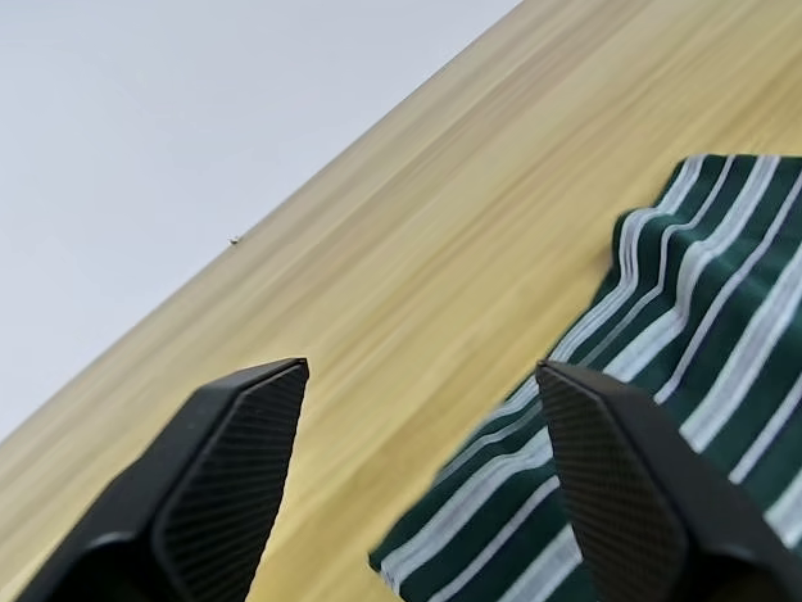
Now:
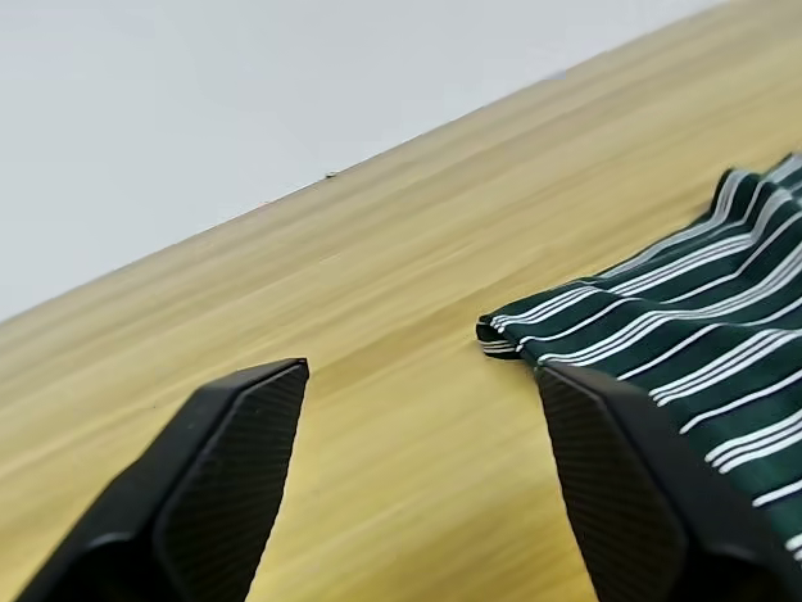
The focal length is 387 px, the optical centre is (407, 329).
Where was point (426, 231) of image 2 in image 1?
[336, 321]
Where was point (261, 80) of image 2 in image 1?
[114, 169]
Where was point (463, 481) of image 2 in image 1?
out of view
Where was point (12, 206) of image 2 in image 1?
out of view
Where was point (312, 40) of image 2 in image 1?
[158, 107]
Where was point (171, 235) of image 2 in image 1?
[73, 364]
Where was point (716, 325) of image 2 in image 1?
hidden
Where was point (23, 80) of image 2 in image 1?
out of view
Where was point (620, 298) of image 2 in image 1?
hidden
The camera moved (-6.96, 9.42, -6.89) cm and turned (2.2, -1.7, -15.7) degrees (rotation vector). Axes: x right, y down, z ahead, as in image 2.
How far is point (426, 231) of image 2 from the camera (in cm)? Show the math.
Same point in image 1: (336, 321)
Lens distortion: small
Without the rotation = (336, 321) rotated by (-2.2, 1.7, 15.7) degrees = (350, 318)
Disparity in y = 318 - 231 = 87 px
Pixels from centre = 318 - 329 = -11 px
Depth = (focal length * move down - pixels from centre * move ahead) / disparity = (387 * 9.42 - (-11) * (-6.89)) / 87 = (3645.54 - 75.79) / 87 = 3569.75 / 87 = 41.0 cm
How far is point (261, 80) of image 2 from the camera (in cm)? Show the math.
Same point in image 1: (114, 169)
Lens distortion: small
Without the rotation = (114, 169) rotated by (-2.2, 1.7, 15.7) degrees = (186, 120)
Disparity in x = 186 - 261 = -75 px
Pixels from centre = 186 - 407 = -221 px
Depth = (focal length * move right - pixels from centre * move ahead) / disparity = (387 * (-6.96) - (-221) * (-6.89)) / (-75) = (-2693.52 - 1522.69) / (-75) = -4216.21 / (-75) = 56.2 cm
